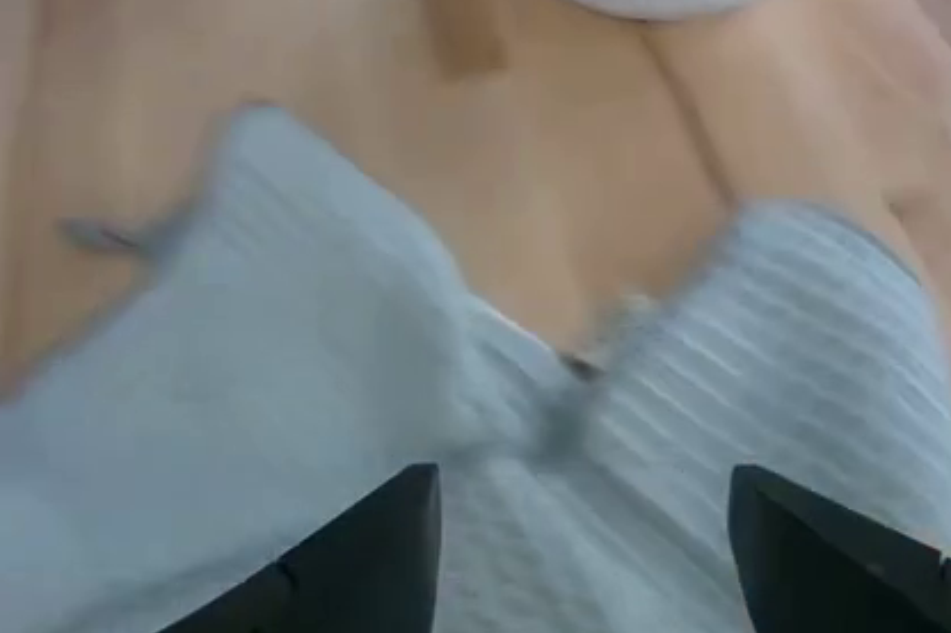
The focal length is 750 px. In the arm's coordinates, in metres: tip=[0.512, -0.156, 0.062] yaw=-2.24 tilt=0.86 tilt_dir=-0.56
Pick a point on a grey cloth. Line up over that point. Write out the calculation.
Grey cloth: pixel (37, 522)
Going straight down, the gripper lands at: (614, 571)
Gap right in the picture ≈ -0.133 m
Gap up in the picture ≈ 0.013 m
Picture right, in the arm's axes = (cos(yaw), sin(yaw)) = (cos(-2.24), sin(-2.24)) = (-0.620, -0.784)
Picture up, in the arm's axes = (-sin(yaw), cos(yaw)) = (0.784, -0.620)
Move = gap right × picture right + gap up × picture up = -0.133 × (-0.620, -0.784) + 0.013 × (0.784, -0.620) = (0.093, 0.096) m
New position = tip + move = (0.512, -0.156) + (0.093, 0.096) = (0.605, -0.060) m
Length of the move = √(0.093² + 0.096²) = 0.134 m
Lined up already (within 0.02 m)? 0.134 ≥ 0.02, so no
